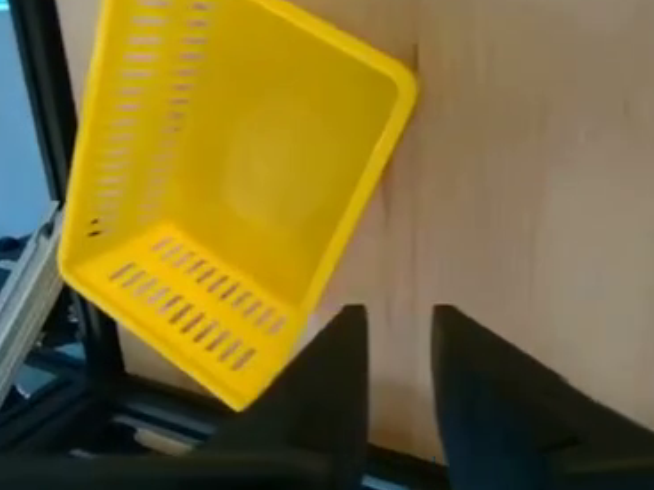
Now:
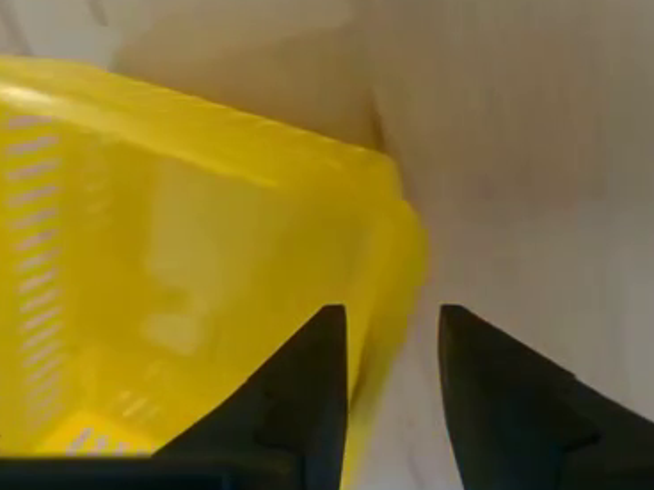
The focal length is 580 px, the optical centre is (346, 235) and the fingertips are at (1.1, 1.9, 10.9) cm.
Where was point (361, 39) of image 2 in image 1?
[420, 0]
